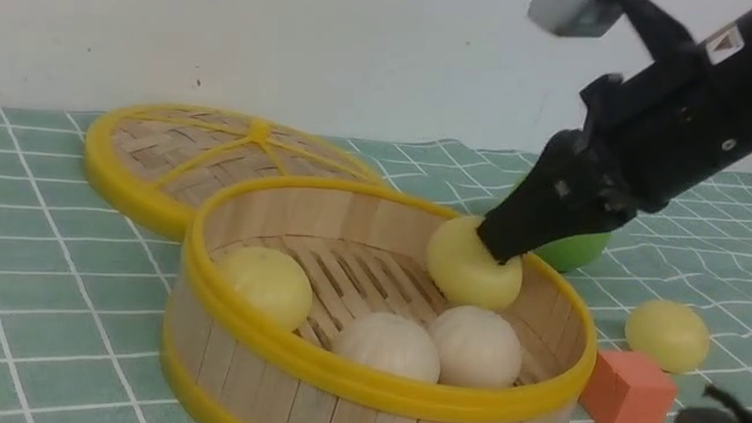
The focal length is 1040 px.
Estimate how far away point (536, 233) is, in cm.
55.0
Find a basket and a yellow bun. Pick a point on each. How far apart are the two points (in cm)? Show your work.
Basket: at (167, 152), depth ≈ 69.5 cm
Yellow bun: at (480, 282), depth ≈ 58.9 cm
Gap across the image ≈ 21.4 cm
Depth gap = 69.5 − 58.9 = 10.6 cm
Distance = √(gap across the image² + depth gap²) = √(21.4² + 10.6²) = 23.9 cm
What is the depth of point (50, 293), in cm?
54.1
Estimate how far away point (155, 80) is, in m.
0.803
